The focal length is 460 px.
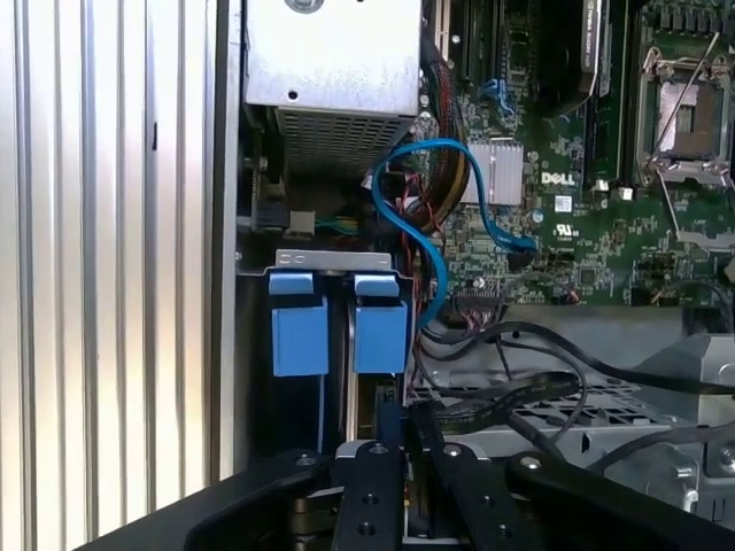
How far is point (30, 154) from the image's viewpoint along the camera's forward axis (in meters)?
0.297

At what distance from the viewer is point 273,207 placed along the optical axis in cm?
18.6

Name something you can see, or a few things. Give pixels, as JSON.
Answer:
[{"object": "disk", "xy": [370, 413]}]

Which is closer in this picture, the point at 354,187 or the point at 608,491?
the point at 608,491

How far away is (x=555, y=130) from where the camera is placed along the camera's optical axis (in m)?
0.327

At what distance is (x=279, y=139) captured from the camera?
0.648ft

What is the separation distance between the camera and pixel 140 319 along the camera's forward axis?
31.3 cm

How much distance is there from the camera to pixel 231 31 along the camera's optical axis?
151mm

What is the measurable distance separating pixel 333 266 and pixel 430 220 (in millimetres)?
106

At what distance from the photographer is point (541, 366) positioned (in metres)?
0.347

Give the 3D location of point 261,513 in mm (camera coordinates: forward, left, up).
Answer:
(90, 21, -46)

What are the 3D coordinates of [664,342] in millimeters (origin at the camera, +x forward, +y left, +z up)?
(365, -241, -49)

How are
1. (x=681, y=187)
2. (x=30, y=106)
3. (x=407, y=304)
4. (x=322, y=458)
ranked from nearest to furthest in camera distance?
(x=322, y=458) → (x=407, y=304) → (x=30, y=106) → (x=681, y=187)

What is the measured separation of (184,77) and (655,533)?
1.136ft

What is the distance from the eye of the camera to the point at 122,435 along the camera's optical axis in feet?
1.028

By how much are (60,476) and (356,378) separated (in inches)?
10.17

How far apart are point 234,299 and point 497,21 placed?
0.276m

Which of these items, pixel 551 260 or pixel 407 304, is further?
pixel 551 260
